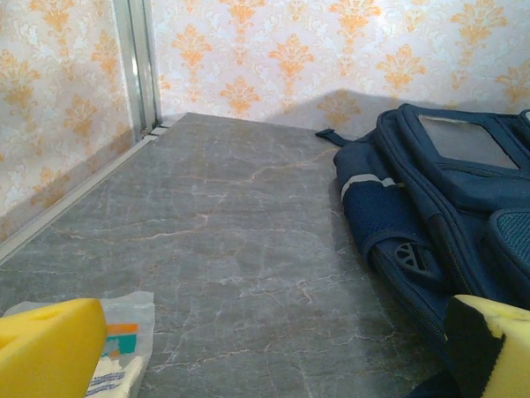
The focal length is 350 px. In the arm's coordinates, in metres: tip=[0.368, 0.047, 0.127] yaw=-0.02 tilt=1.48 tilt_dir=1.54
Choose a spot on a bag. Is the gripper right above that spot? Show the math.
Bag: at (446, 190)
Spot straight below the gripper: below the picture
Offset right in the picture ≈ 0.133 m
Offset up in the picture ≈ 0.156 m
Picture right, in the arm's axes = (cos(yaw), sin(yaw)) = (cos(-0.02), sin(-0.02)) = (1.000, -0.020)
Picture up, in the arm's axes = (-sin(yaw), cos(yaw)) = (0.020, 1.000)
Move = offset right * picture right + offset up * picture up = 0.133 * (1.000, -0.020) + 0.156 * (0.020, 1.000) = (0.136, 0.153) m
New position = tip + move = (0.368, 0.047) + (0.136, 0.153) = (0.504, 0.200) m
Length of the move = sqrt(0.136^2 + 0.153^2) = 0.205 m
Lined up (within 0.02 m)? 0.205 >= 0.02, so no
